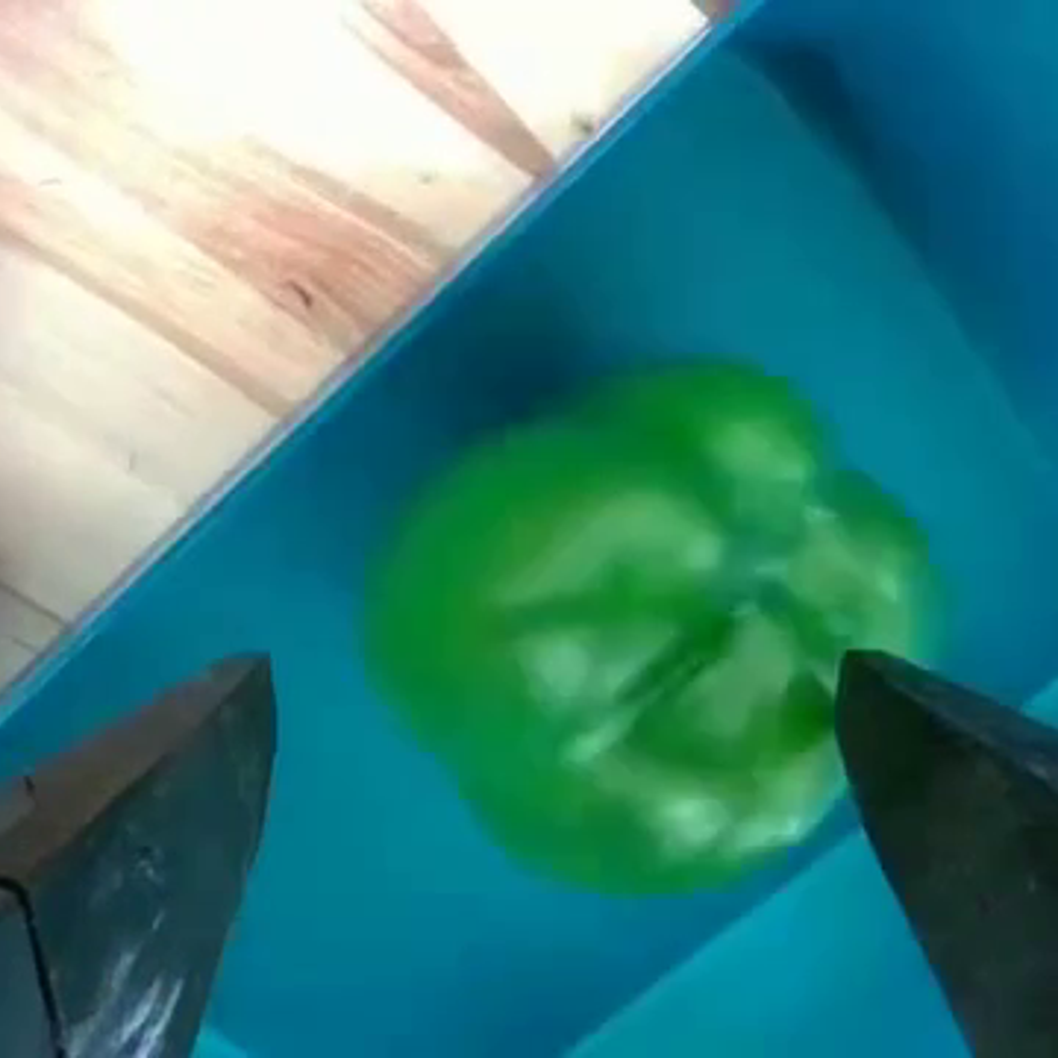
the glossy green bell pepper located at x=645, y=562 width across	7.4 centimetres
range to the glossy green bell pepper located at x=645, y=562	13.0 centimetres
